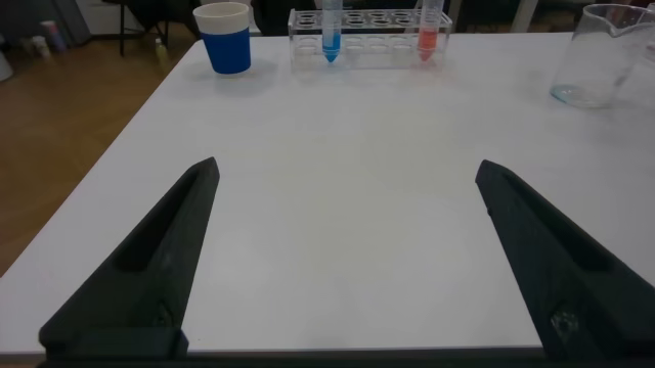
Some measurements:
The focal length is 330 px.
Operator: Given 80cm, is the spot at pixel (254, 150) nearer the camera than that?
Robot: yes
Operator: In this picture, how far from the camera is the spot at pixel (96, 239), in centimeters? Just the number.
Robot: 27.9
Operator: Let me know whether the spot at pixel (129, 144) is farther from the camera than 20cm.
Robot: yes
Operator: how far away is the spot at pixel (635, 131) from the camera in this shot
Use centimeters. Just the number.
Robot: 38.7
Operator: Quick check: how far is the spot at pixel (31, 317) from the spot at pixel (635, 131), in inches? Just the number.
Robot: 24.2
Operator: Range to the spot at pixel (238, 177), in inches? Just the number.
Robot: 13.2
